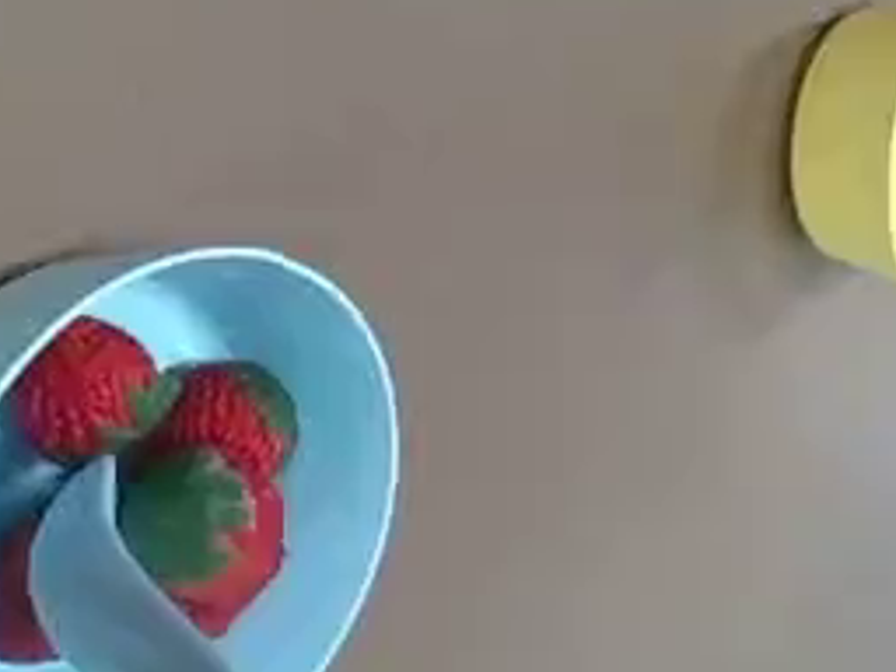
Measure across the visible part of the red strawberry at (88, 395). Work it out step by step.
Actual size ~ 2.9 cm
Edge pixels: (35, 448), (137, 347)
Apparent size = sqrt((137 - 35)**2 + (448 - 347)**2) = 144 px
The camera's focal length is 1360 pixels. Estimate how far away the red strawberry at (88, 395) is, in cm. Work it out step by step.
Distance = focal length * actual size / apparent size = 1360 * 2.9 / 144 = 27.4 cm
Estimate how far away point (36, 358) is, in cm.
27.1
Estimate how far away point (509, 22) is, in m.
0.386
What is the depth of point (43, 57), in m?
0.280
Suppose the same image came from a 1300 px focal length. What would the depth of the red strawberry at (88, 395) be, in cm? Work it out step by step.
Distance = focal length * actual size / apparent size = 1300 * 2.9 / 144 = 26.2 cm
